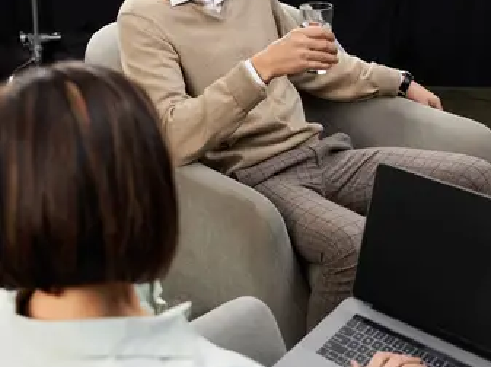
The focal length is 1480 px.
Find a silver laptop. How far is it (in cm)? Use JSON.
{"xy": [436, 316], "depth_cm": 237.6}
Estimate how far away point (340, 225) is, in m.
2.909
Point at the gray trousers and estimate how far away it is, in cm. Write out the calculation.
Position in the image: (344, 198)
Edge pixels: (286, 225), (481, 160)
Apparent span = √((481 - 286)² + (225 - 160)²) = 206 px
Physical span ≈ 42.8 cm
Distance = focal length × physical span / apparent span = 1480 × 42.8 / 206 = 307.5 cm
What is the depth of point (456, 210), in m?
2.328
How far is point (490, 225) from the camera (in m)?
2.286
